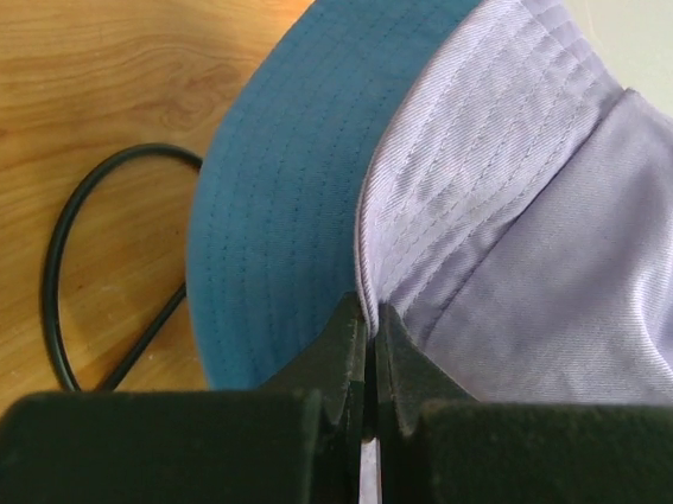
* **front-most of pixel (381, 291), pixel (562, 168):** pixel (381, 291)
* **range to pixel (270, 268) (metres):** 0.144
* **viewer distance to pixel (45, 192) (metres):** 0.197
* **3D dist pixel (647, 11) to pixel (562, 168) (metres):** 0.554
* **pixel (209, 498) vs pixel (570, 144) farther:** pixel (570, 144)
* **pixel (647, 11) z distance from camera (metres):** 0.572
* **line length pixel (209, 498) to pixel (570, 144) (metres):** 0.177
